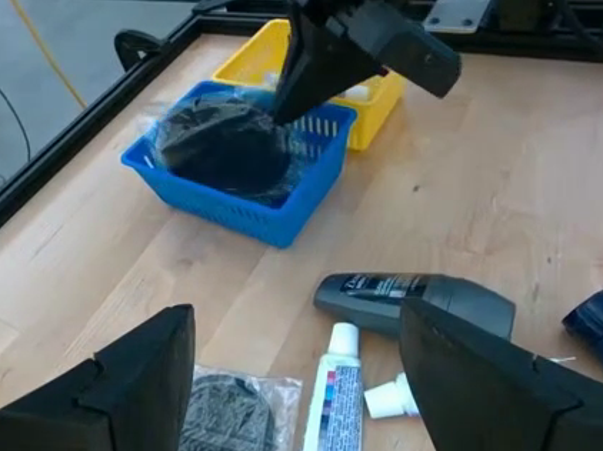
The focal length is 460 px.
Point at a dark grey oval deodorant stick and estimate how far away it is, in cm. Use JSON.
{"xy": [359, 297], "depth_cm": 27.7}
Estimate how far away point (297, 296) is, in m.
0.321
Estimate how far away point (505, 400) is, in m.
0.068
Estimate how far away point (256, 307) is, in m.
0.322
